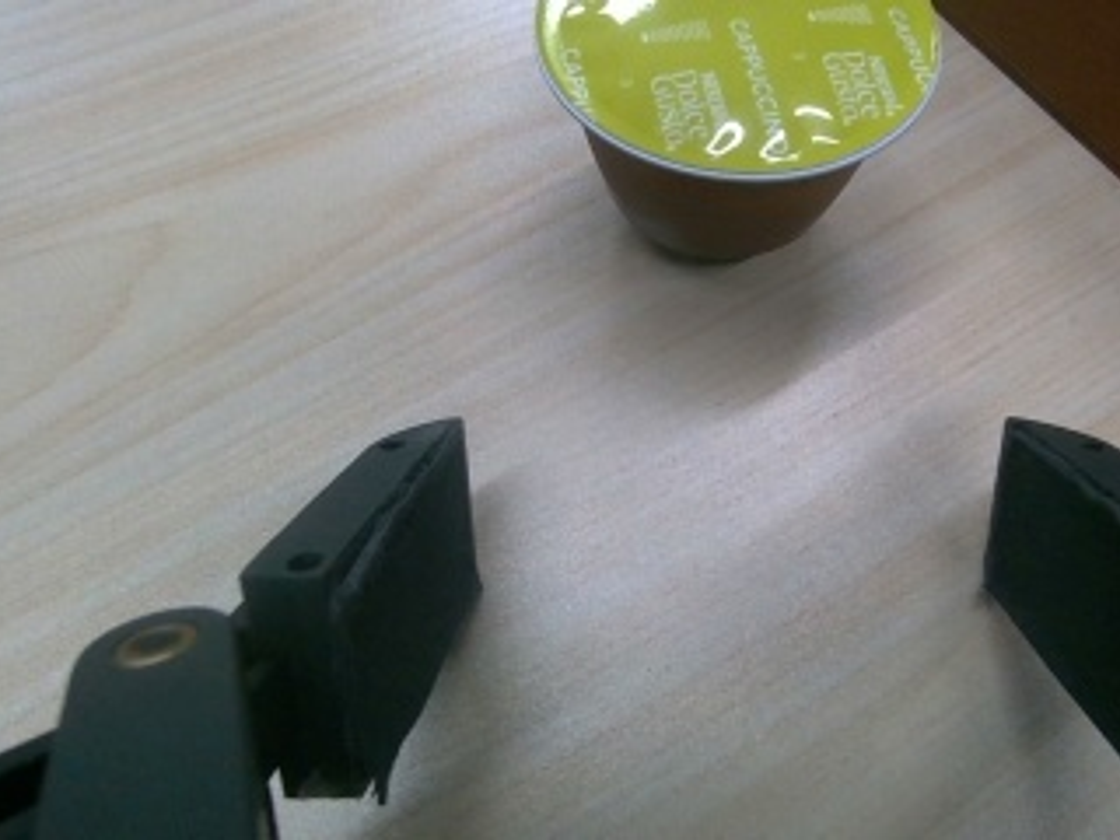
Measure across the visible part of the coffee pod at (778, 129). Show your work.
Physical size ≈ 4.0 cm
Edges: (586, 129), (908, 129)
Apparent size = 908 − 586 = 322 px
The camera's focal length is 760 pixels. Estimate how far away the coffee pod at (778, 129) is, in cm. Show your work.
Depth = focal length × physical size ÷ apparent size = 760 × 4.0 ÷ 322 = 9.4 cm
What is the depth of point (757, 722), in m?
0.101
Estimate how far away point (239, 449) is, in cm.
11.3
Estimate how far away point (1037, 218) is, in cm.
13.7
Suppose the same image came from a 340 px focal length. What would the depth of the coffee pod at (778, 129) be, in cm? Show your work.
Depth = focal length × physical size ÷ apparent size = 340 × 4.0 ÷ 322 = 4.2 cm
